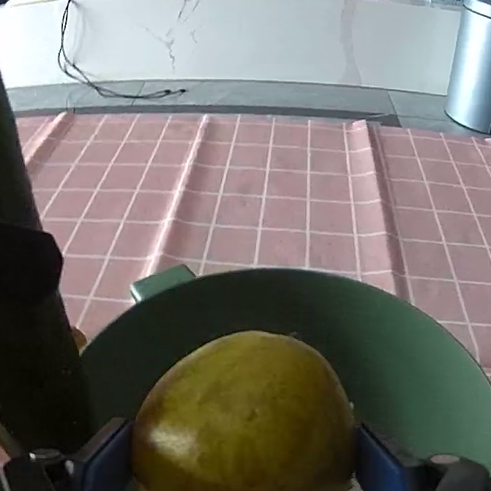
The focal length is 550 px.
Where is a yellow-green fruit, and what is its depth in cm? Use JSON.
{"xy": [244, 445], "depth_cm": 11.1}
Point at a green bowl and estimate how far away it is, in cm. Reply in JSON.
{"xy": [410, 380], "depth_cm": 25.5}
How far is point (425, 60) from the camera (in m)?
1.583
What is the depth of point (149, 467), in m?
0.117
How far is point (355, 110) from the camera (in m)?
1.544
